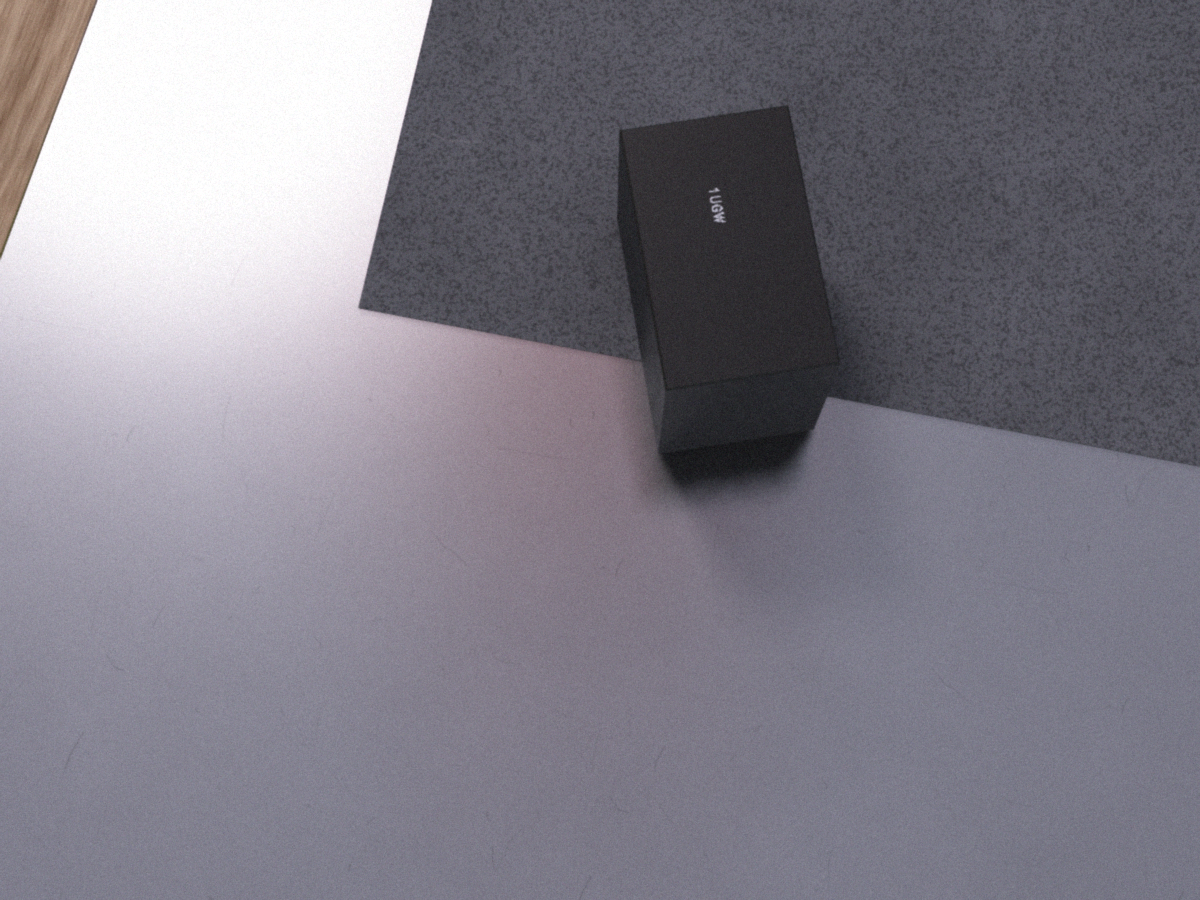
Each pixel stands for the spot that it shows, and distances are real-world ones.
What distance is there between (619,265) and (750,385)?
0.375 feet

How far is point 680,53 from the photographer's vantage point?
0.787m

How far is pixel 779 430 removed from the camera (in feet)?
2.427

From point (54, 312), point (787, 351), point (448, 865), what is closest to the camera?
point (787, 351)

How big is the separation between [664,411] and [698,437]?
47 millimetres

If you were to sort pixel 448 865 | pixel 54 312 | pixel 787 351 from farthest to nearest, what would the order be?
pixel 54 312 > pixel 448 865 > pixel 787 351

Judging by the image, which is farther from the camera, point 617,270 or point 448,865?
point 617,270

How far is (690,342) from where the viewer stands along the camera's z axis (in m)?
0.665

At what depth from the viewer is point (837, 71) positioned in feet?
2.577

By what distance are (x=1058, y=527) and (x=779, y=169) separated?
0.587 feet

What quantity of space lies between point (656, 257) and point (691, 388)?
0.048m

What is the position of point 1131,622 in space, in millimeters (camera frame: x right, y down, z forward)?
(199, 65, 730)

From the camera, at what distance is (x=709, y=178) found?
2.232 ft

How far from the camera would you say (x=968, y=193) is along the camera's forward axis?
77.2 cm

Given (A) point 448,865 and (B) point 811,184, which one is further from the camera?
(B) point 811,184

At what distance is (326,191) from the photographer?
2.538ft

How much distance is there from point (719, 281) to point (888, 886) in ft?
0.748

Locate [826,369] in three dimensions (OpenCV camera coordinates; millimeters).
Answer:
(78, -28, 668)

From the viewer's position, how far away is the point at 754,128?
68.5 cm

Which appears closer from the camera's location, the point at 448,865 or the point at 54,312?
the point at 448,865

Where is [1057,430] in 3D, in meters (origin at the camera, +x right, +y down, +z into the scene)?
(0.176, -0.007, 0.748)

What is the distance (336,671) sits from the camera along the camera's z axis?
72.6cm

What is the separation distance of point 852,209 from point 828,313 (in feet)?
0.379
